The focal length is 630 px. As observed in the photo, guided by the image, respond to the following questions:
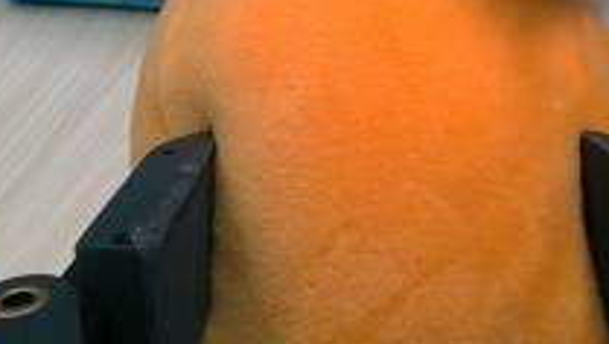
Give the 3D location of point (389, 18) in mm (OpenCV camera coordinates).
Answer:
(12, -22, 91)

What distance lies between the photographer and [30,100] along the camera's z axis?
26.2 cm

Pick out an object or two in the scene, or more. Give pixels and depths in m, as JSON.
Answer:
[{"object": "orange plush toy", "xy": [412, 118], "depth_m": 0.085}]

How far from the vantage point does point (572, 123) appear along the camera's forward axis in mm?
95

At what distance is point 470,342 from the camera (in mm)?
75

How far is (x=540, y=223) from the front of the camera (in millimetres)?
83

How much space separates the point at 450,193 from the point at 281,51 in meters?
0.031

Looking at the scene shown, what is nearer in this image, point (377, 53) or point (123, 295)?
point (123, 295)

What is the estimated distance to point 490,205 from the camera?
0.270 ft

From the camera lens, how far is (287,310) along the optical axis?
3.10 inches

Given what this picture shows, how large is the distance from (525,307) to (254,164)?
3.8 centimetres

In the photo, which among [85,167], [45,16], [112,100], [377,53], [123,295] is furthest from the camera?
[45,16]

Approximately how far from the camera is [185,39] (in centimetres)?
9.6

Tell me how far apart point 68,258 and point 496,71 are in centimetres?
16.3

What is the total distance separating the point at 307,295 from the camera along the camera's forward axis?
0.078 meters

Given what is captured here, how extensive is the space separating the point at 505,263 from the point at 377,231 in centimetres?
1.7

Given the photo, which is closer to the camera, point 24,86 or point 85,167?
point 85,167

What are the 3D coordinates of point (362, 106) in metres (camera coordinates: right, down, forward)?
(0.008, -0.009, 0.085)
